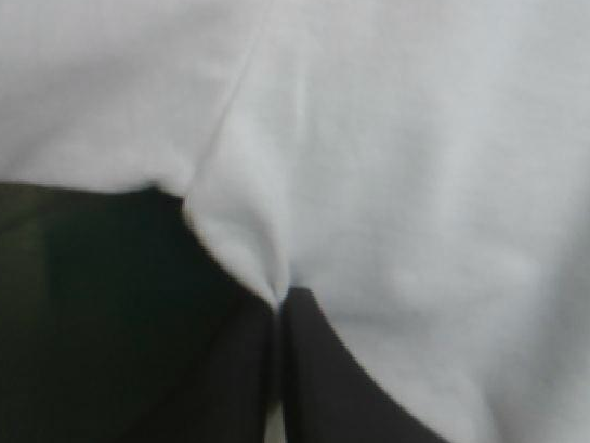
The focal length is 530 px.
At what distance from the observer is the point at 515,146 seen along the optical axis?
117 millimetres

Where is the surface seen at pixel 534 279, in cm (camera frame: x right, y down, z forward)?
(5.4, 1.3, 12.6)

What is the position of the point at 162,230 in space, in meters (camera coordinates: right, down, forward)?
(-0.029, 0.002, 0.117)

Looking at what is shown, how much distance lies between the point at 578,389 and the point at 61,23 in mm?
138

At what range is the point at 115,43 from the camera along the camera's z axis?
10.4cm

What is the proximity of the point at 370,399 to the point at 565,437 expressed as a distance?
81 mm

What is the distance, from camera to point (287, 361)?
9.8cm

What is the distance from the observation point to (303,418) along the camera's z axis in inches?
2.86

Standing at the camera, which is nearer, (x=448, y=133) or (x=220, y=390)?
(x=220, y=390)

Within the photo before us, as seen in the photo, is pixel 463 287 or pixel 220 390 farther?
pixel 463 287

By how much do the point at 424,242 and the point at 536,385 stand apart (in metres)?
0.05

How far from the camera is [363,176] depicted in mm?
115

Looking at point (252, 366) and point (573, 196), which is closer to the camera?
point (252, 366)

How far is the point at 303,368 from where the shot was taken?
8.5cm

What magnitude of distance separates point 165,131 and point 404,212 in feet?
0.18

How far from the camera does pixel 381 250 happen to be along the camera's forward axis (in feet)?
0.39

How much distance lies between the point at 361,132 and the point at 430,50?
0.071 ft

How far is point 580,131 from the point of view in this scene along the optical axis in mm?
117

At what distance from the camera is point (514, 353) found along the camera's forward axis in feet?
0.43

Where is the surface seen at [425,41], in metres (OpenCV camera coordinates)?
(0.027, -0.037, 0.109)

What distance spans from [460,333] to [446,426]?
25 mm
